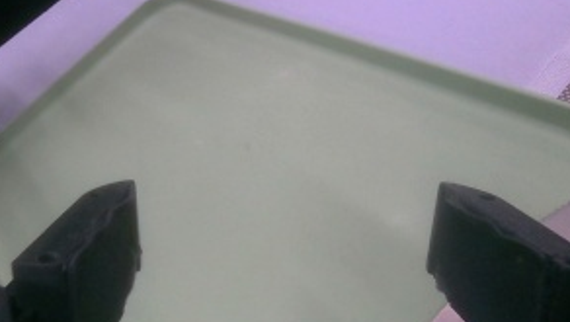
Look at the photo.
Q1. which of the point at <444, 88> and the point at <6, 170> does the camera see from farther away
A1. the point at <6, 170>

Q2. Depth of the point at <481, 149> from the viewer?
A2. 8.2 inches

Q3. Estimate the real-world distance between the point at <194, 182> and the point at <422, 151>.
A3. 5.1 inches

Q4. Estimate the distance that separates the point at <6, 170> and the point at <110, 94>.
A4. 4.1 inches

Q5. Along the viewing direction, how far away is the point at <422, 151>?
A5. 8.6 inches

Q6. I'd like to know the distance between the point at <444, 88> and the point at <569, 2>.
A6. 3.4 inches

Q7. Range to the point at <569, 2>?
A7. 9.8 inches

Q8. Who's closer to the camera, the point at <110, 94> or the point at <194, 182>?
A8. the point at <194, 182>

